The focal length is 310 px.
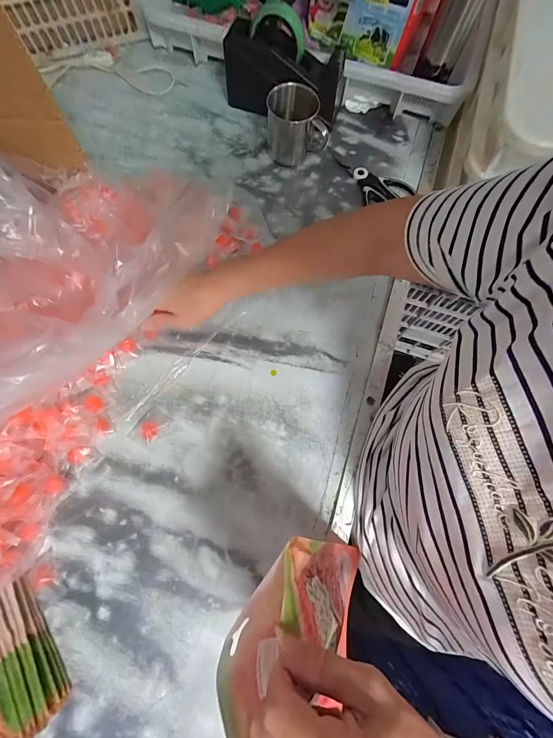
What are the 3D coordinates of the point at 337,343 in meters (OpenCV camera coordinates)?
(0.089, -0.037, 0.448)

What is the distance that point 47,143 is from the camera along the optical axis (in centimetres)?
38.5

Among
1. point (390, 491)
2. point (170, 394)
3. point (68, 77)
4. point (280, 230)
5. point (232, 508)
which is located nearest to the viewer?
point (390, 491)

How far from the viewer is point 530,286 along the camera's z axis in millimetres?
210

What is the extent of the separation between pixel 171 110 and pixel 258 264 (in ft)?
1.532

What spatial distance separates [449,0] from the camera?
0.448 meters

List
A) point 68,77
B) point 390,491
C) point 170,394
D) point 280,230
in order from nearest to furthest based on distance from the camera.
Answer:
point 390,491
point 170,394
point 280,230
point 68,77

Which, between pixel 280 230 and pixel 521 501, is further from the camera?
pixel 280 230

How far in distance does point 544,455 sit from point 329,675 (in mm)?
186

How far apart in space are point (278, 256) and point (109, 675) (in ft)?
1.592

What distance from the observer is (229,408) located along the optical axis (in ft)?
1.361

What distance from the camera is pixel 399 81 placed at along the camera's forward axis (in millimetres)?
512

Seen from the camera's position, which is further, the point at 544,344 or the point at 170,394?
the point at 170,394

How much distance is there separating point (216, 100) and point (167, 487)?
2.263 ft

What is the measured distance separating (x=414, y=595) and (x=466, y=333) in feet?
0.916

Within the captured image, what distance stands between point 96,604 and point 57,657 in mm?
55

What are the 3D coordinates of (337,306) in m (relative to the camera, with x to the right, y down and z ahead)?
(0.092, -0.095, 0.469)

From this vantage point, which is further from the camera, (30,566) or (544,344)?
(30,566)

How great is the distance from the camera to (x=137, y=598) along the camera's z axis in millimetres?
344

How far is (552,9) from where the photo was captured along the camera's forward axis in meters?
0.621

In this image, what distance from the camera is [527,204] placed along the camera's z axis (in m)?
0.212

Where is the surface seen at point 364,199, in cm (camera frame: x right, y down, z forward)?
(15.0, -29.0, 52.5)

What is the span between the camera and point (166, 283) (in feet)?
1.191
